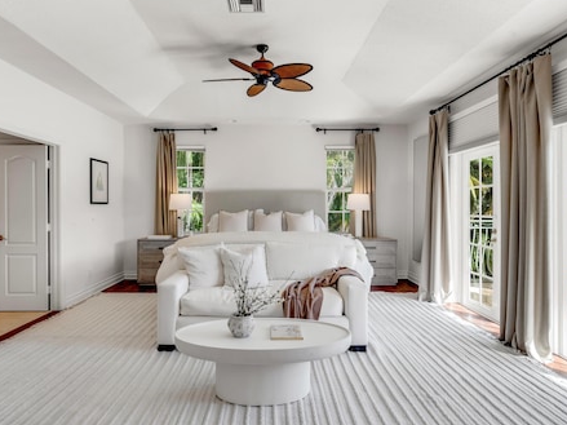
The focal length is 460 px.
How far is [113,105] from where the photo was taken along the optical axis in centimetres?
585

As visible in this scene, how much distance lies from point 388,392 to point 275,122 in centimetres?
502

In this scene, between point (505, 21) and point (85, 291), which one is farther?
point (85, 291)

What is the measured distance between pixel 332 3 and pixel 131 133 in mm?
4670

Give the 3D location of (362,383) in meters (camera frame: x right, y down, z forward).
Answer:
(0.52, 1.13, 3.10)

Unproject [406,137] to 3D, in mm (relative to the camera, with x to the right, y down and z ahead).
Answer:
(1967, -1208, 7430)

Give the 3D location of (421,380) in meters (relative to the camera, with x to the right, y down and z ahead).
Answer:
(0.93, 1.14, 3.17)

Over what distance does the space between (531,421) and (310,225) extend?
440 cm

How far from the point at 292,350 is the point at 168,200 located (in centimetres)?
509

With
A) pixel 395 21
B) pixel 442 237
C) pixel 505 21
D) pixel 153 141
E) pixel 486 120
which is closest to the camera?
pixel 505 21

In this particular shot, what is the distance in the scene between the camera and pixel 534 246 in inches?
143

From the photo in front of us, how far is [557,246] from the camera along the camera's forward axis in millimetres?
3679

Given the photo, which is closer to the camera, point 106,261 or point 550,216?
point 550,216

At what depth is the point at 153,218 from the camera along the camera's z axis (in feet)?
24.1

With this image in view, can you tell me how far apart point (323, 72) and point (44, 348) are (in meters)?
4.19

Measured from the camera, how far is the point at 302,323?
10.4 ft

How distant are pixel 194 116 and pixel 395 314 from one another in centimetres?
399

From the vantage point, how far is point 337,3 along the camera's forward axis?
365cm

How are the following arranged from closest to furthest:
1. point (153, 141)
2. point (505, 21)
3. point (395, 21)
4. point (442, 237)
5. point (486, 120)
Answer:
1. point (505, 21)
2. point (395, 21)
3. point (486, 120)
4. point (442, 237)
5. point (153, 141)

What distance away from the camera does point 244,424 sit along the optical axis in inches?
97.9

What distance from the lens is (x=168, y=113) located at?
6.66 metres

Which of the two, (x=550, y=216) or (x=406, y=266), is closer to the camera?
(x=550, y=216)

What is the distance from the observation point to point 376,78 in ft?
17.5
